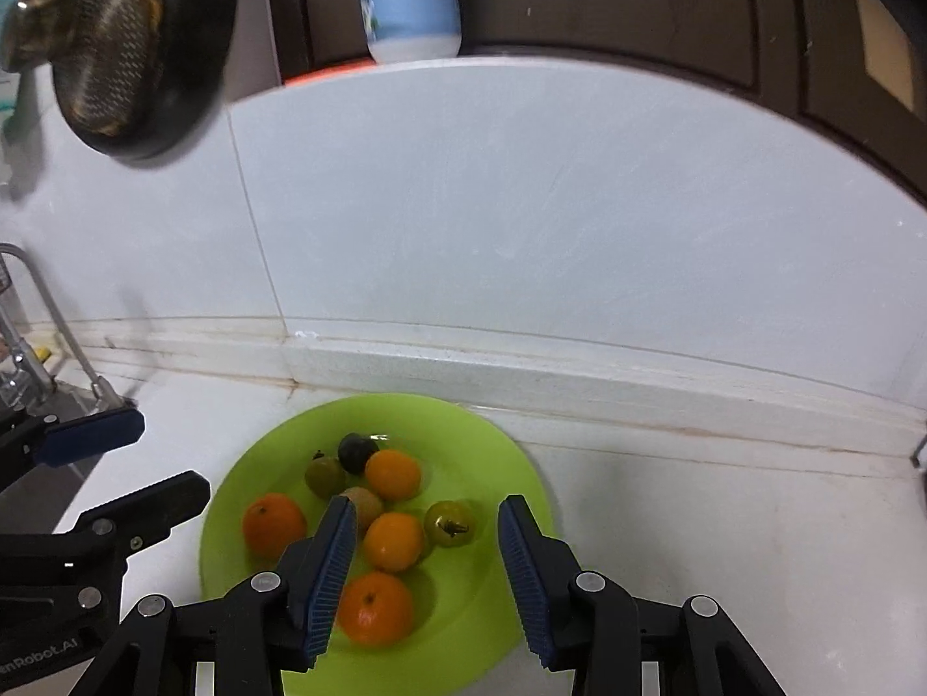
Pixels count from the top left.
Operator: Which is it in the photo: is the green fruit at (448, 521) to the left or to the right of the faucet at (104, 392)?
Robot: right
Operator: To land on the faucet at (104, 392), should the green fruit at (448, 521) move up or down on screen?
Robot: up
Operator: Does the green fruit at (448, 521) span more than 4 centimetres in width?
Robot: nope
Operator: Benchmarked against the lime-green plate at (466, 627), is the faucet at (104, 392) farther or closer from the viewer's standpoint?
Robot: farther
